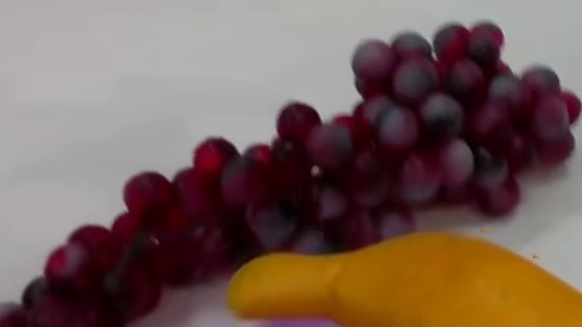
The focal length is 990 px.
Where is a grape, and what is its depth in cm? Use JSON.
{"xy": [416, 79], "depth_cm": 41.3}
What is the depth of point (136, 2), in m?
0.56
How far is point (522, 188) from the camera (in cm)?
46.2
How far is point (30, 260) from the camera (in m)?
0.40
